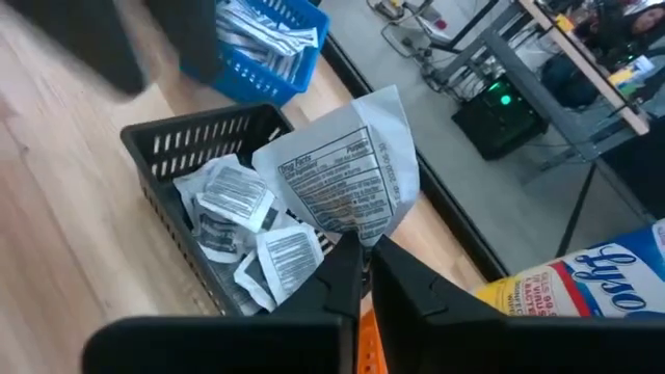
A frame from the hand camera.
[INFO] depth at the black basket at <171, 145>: 21 cm
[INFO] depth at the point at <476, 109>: 271 cm
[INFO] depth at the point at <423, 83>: 285 cm
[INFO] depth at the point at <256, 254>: 22 cm
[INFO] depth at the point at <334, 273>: 8 cm
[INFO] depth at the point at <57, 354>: 16 cm
